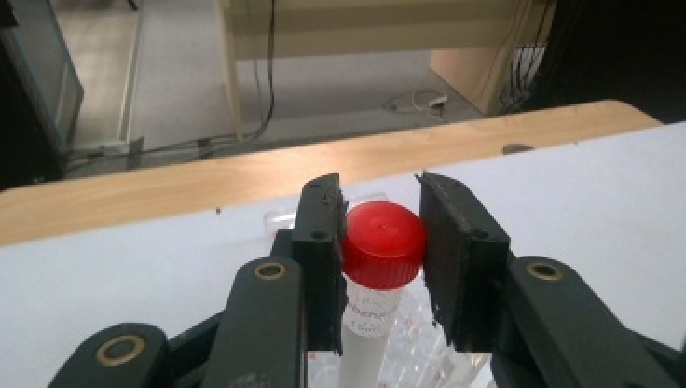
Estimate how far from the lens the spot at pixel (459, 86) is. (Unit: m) 2.062 metres
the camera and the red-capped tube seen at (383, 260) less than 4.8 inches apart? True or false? True
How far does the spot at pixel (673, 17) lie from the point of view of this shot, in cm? 107.6 centimetres
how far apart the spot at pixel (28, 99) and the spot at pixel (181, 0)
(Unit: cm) 234.3 centimetres
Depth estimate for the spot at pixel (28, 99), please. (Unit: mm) 1121 millimetres
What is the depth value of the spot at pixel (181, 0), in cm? 309.7 centimetres
